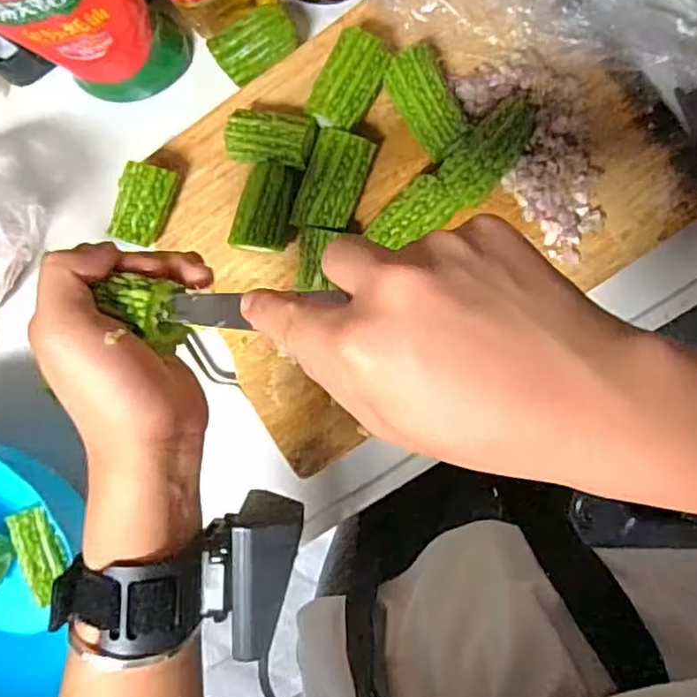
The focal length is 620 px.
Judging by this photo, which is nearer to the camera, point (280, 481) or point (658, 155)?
point (658, 155)

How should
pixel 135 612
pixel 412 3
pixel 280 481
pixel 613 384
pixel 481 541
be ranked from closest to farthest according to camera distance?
pixel 613 384 < pixel 135 612 < pixel 481 541 < pixel 412 3 < pixel 280 481

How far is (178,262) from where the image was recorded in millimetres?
283

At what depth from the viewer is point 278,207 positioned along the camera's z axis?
0.441 m

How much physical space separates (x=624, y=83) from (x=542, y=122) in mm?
73

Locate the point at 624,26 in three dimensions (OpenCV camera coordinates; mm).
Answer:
(187, -218, 395)

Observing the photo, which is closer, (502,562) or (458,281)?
(458,281)

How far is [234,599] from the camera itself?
0.291 m

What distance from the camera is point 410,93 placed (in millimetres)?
420

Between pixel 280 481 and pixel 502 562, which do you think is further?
pixel 280 481

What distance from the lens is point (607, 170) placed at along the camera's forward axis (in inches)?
16.93

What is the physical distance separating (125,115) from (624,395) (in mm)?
596

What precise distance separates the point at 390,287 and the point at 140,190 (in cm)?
33.5

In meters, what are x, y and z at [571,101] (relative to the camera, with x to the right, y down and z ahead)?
(0.156, -0.174, 0.416)

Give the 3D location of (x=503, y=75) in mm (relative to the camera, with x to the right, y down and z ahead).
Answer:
(112, -195, 425)

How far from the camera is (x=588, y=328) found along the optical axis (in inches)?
7.09

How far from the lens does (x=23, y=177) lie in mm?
521

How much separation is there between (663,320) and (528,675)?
0.259 meters

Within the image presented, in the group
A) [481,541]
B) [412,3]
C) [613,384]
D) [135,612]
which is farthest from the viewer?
[412,3]

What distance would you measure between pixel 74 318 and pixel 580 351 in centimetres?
18.8

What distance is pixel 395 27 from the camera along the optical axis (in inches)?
17.75

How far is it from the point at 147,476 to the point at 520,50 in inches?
15.01

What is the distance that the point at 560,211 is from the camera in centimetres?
42.8
